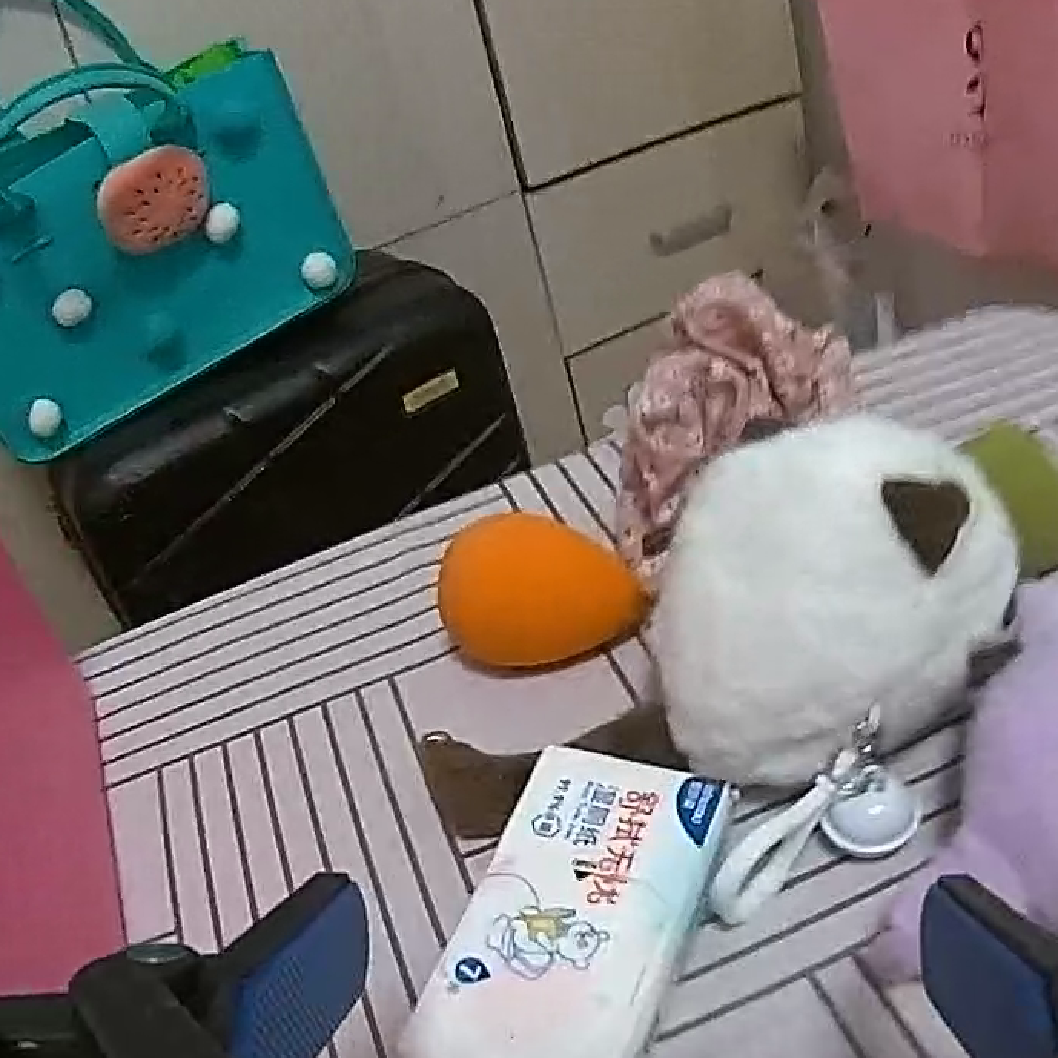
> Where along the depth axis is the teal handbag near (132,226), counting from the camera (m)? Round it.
Close to 0.67 metres.
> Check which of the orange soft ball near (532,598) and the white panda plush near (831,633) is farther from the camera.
The orange soft ball is the farther one.
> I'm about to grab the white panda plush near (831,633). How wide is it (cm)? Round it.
It measures about 8 centimetres.
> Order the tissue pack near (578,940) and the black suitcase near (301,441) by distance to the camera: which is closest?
The tissue pack is the nearer one.
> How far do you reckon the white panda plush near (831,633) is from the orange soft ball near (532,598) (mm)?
Just about 93 millimetres.
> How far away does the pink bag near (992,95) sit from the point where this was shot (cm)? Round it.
81 centimetres, roughly.
